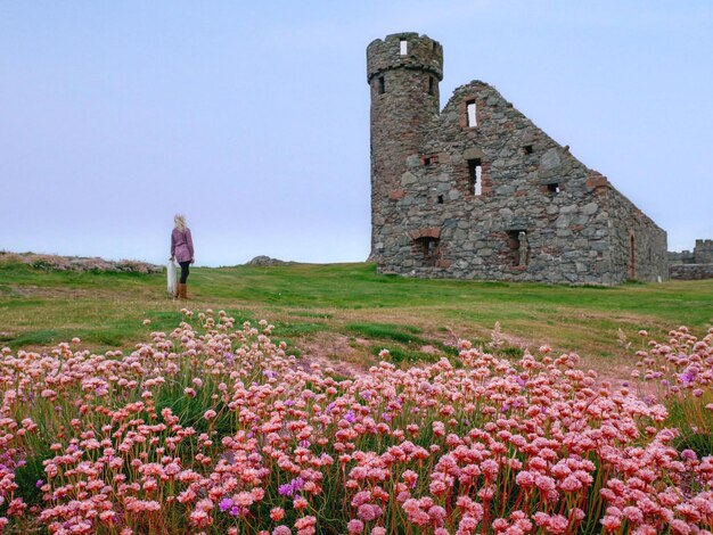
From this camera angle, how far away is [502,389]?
457cm

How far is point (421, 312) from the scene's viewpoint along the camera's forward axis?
1571 cm

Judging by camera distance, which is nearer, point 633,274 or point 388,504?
point 388,504

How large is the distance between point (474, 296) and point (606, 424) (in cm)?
1922

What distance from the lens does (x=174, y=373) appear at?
5.60 metres

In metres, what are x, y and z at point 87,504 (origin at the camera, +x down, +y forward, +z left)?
(1.15, 2.92, 1.30)

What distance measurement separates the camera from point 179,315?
12.6 metres

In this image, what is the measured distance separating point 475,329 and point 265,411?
933 centimetres

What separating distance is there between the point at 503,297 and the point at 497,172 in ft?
25.7

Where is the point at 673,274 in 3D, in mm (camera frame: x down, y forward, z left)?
(596, 48531, -25527)

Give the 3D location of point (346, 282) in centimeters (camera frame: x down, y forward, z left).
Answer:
(71, 2777, 45)

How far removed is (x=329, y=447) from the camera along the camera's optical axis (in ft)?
13.9

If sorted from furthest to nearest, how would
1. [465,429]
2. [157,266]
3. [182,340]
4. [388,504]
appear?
1. [157,266]
2. [182,340]
3. [465,429]
4. [388,504]

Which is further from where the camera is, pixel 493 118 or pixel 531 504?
pixel 493 118

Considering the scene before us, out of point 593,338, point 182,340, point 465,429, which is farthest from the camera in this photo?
point 593,338

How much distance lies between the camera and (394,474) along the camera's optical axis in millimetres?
3898

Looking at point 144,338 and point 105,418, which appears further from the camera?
point 144,338

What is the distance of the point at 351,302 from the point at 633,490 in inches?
698

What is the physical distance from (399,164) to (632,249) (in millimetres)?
12997

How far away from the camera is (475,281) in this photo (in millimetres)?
28094

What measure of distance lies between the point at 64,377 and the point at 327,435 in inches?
89.2

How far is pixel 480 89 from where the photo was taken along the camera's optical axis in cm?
2884

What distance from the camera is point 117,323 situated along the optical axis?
11.5 m
